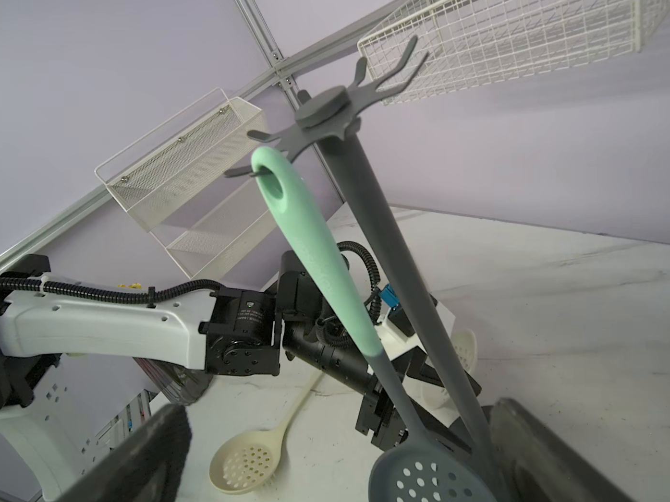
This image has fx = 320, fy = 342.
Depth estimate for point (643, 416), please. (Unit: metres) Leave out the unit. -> 0.336
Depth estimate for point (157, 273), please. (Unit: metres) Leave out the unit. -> 0.759
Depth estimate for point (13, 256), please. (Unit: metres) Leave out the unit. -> 0.605
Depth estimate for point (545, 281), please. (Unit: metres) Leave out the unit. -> 0.488
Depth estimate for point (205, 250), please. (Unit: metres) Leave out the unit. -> 0.778
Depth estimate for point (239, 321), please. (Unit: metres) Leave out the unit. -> 0.328
